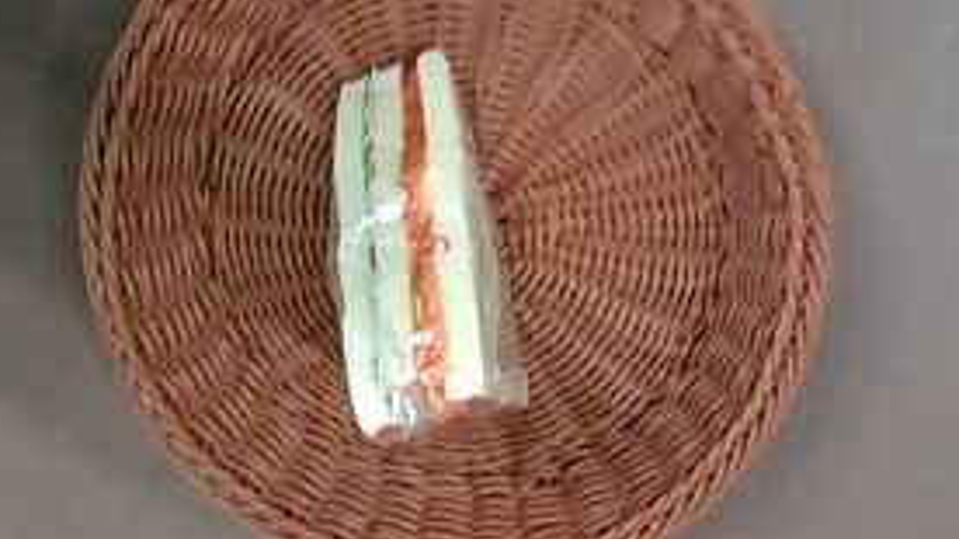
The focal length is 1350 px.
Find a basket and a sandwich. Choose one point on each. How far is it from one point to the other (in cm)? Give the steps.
Basket: pixel (634, 161), depth: about 54.1 cm
Sandwich: pixel (418, 234), depth: about 48.8 cm
Difference in the image plane: about 8.8 cm
Depth difference = 54.1 - 48.8 = 5.3 cm
Total distance = sqrt(difference in the image plane^2 + depth difference^2) = sqrt(8.8^2 + 5.3^2) = 10.3 cm
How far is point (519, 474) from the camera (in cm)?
58.6
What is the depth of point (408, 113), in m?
0.51
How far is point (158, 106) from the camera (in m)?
0.53
